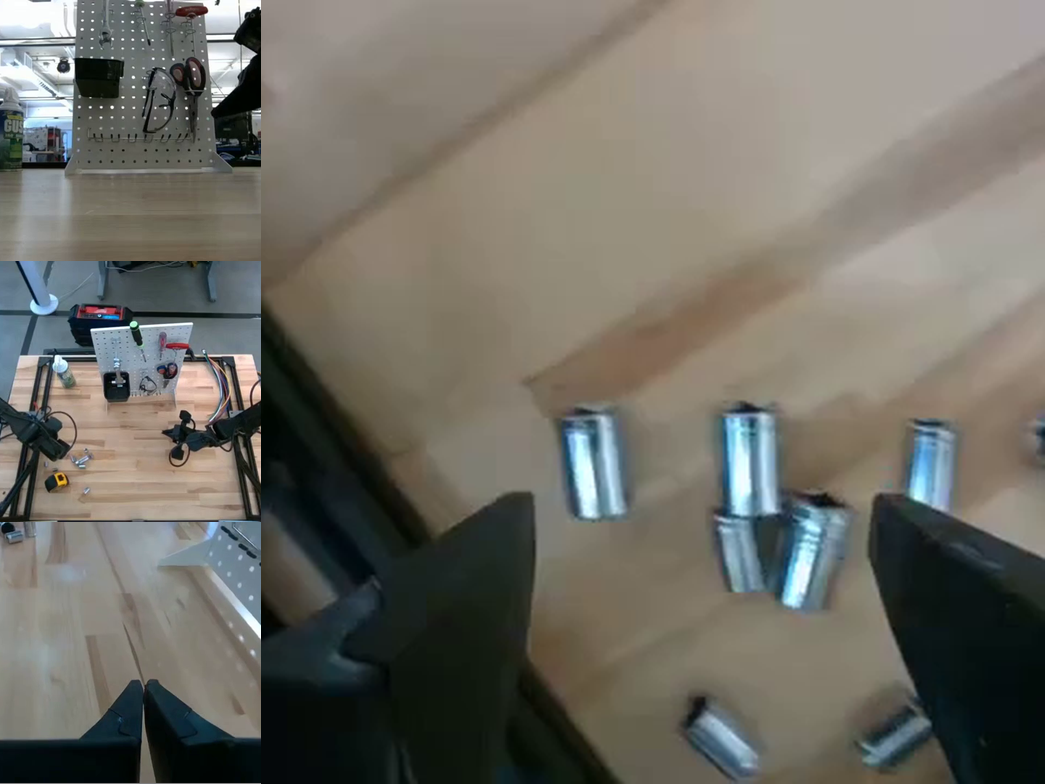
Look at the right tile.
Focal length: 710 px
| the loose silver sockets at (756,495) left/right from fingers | Right 2 cm. |
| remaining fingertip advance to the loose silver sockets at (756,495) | 6 cm. |
